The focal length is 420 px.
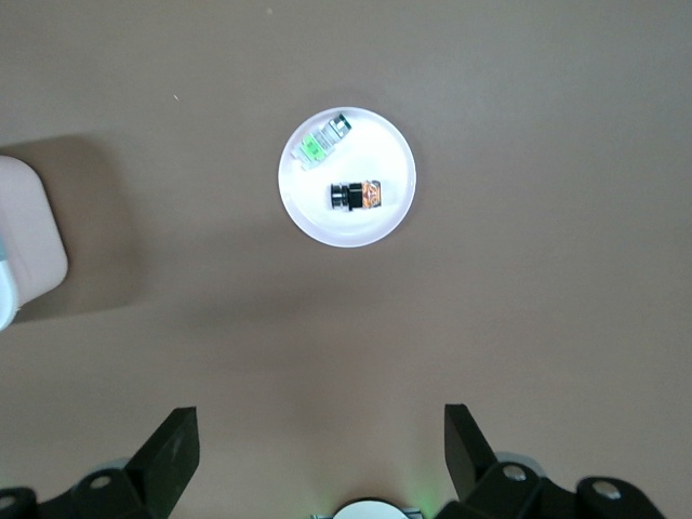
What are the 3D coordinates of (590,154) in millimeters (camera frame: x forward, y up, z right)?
(553, 143, 323)

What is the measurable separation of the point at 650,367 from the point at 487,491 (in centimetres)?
67.9

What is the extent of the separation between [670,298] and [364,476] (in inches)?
21.23

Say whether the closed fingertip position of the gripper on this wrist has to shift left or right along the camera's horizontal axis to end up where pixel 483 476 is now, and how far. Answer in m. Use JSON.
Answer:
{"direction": "right", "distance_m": 0.047}

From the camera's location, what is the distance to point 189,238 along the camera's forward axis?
60.7 cm

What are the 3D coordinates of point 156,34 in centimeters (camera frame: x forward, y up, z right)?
(54.3, 29.8, -25.2)

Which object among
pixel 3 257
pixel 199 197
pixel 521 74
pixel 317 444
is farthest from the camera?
pixel 317 444

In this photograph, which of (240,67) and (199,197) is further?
(199,197)

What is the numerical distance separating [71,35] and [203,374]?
510mm

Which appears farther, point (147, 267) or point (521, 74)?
point (147, 267)

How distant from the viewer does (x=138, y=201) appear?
598mm

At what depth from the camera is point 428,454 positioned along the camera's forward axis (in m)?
0.675

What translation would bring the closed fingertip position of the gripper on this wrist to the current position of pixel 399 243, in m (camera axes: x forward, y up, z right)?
(0.431, 0.084, 0.083)

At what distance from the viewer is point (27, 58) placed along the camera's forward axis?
55.8cm

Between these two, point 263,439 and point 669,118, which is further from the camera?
point 263,439

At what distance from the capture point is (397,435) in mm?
669

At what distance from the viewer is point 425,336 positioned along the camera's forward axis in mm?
626

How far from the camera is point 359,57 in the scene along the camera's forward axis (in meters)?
0.539

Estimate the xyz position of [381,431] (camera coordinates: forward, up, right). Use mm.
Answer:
(669, -274, 53)

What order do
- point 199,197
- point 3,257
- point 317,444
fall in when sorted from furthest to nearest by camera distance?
1. point 317,444
2. point 199,197
3. point 3,257

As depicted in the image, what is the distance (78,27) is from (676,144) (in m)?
0.802

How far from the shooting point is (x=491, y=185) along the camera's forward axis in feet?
1.867

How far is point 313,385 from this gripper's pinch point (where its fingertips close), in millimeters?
511

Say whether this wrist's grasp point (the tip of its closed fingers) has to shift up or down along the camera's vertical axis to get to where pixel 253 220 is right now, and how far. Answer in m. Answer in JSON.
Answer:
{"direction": "up", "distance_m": 0.118}

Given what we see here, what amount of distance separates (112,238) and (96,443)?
14.31 inches

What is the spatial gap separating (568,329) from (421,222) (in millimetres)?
272

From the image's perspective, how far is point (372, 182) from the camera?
1.872 ft
